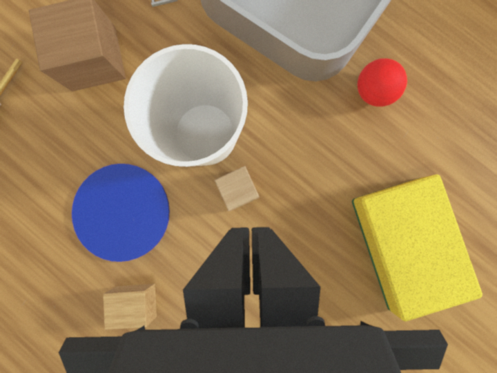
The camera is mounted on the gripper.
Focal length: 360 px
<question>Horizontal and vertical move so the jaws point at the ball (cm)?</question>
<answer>10.8 centimetres right and 3.2 centimetres up, then it's aligned.</answer>
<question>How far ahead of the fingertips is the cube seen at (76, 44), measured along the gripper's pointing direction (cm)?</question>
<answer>18.2 centimetres in the pointing direction.</answer>
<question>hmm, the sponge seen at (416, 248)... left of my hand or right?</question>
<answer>Easy: right.</answer>
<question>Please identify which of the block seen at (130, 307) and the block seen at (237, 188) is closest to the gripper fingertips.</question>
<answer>My pick is the block seen at (237, 188).</answer>
